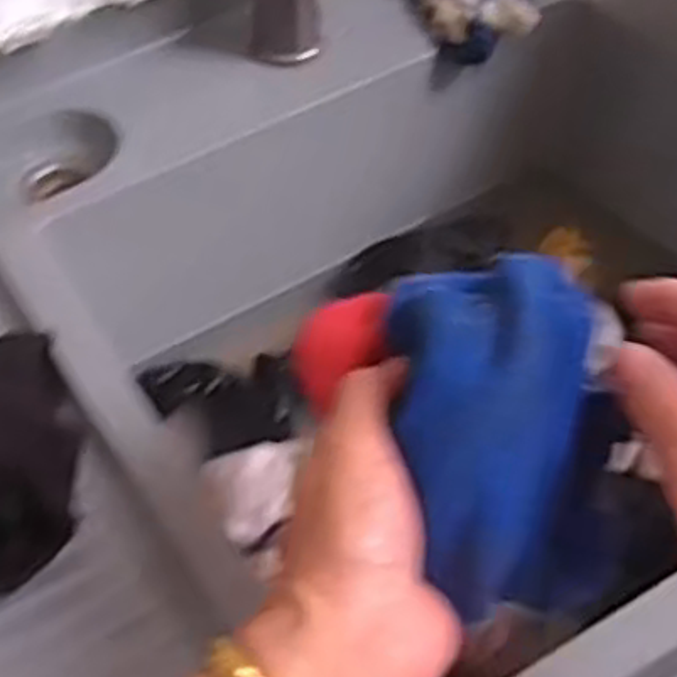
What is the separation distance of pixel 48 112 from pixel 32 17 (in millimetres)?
68

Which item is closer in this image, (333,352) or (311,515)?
(311,515)

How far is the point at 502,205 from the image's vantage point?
0.90m

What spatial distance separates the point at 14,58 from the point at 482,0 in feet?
1.10

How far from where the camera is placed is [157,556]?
0.53 m

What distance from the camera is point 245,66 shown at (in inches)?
31.01

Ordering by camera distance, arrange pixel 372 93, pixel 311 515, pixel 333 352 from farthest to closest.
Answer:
pixel 372 93 → pixel 333 352 → pixel 311 515

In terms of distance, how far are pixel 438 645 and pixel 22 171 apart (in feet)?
1.62

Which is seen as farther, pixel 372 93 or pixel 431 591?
pixel 372 93

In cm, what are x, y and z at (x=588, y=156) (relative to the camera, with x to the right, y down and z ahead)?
(20.7, -15.4, 95.3)

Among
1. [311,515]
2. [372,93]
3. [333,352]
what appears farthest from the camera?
[372,93]

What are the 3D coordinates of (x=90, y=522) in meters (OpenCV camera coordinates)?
(-0.124, 0.092, 0.552)

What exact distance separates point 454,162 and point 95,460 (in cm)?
42.6

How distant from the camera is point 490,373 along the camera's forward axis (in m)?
0.39

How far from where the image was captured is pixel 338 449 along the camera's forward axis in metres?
0.39

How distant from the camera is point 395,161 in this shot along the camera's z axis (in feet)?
2.73

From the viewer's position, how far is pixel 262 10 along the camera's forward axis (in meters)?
0.77

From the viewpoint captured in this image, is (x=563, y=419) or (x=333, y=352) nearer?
(x=563, y=419)

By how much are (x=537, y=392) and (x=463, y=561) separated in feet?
0.20

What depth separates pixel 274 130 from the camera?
768 mm

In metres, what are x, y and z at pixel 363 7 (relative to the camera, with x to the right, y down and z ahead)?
(0.019, -0.247, 0.825)

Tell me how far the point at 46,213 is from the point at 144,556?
0.870ft

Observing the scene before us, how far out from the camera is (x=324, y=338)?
17.71 inches
